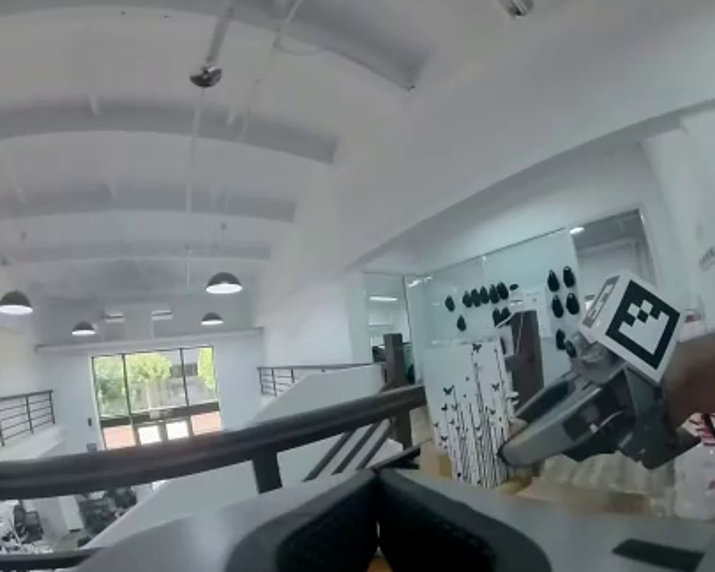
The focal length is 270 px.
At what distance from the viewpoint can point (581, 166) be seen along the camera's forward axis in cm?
149.2

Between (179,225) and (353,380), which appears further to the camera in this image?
(179,225)

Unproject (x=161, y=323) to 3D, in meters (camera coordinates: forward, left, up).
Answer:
(4.734, 3.978, -0.619)

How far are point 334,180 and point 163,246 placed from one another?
3.442 m

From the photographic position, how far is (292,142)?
3162 millimetres

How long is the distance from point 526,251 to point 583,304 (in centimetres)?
99.7

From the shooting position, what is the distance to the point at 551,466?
1498mm

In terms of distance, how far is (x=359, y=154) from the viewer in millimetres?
3057

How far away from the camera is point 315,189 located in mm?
3958

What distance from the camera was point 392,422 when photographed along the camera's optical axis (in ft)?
7.875

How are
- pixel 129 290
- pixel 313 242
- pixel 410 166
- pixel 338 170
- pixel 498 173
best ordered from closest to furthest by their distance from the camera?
pixel 498 173, pixel 410 166, pixel 338 170, pixel 313 242, pixel 129 290

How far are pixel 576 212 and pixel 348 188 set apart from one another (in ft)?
8.388

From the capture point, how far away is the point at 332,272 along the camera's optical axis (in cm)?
357.8

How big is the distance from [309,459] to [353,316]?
2.093 meters

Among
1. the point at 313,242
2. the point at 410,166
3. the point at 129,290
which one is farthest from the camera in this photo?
the point at 129,290

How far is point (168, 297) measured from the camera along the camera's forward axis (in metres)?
5.039

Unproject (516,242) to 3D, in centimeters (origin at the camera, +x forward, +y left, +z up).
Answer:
(332.6, -212.8, 65.3)

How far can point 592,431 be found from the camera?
0.141 meters

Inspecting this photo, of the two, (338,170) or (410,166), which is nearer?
(410,166)

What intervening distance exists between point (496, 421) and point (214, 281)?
154.20 inches

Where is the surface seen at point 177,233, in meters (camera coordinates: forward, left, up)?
(4.326, 3.163, 1.022)

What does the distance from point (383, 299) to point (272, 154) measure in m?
2.687

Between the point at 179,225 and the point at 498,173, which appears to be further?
the point at 179,225
